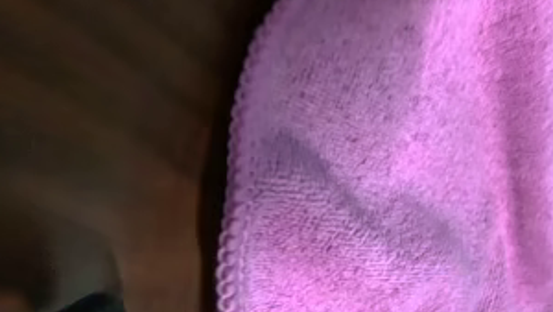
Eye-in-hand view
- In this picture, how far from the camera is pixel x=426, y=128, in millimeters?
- 174 mm
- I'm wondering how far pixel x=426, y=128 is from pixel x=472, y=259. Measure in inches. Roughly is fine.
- 3 in
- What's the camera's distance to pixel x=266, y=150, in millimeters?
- 124 mm
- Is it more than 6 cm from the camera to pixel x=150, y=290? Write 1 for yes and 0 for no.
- 1
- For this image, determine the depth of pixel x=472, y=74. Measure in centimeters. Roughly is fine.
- 19 cm
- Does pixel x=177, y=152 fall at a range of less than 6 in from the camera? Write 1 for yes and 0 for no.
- 1
